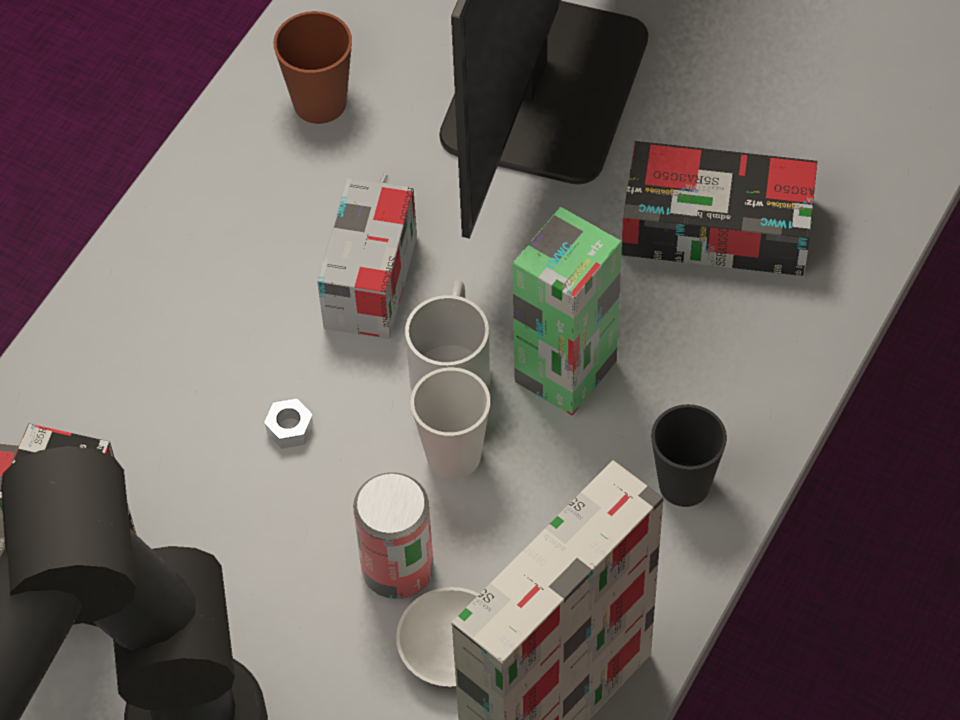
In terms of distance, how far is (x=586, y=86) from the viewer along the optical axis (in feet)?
8.51

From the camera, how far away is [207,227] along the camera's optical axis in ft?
8.27

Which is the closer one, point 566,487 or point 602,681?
point 602,681

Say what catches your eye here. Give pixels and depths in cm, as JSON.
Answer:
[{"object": "nut", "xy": [283, 414], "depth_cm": 239.2}]

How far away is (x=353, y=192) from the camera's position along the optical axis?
8.000ft

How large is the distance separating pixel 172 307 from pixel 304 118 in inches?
10.06

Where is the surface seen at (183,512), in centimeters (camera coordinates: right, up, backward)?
(-27.3, -14.1, -234.9)

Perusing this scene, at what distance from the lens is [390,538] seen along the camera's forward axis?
2.20 metres

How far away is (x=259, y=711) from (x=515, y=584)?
1.102ft

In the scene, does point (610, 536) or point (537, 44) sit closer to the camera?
point (610, 536)

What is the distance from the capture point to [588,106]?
257.9 cm

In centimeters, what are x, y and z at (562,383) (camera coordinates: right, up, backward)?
(7.6, -2.2, -235.8)

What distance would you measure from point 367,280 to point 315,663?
36.7 centimetres

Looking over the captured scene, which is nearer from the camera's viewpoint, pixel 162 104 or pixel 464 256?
pixel 464 256

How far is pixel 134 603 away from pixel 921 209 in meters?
0.96

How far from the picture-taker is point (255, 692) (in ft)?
7.26

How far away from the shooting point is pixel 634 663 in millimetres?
2236

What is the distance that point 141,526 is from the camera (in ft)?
7.68
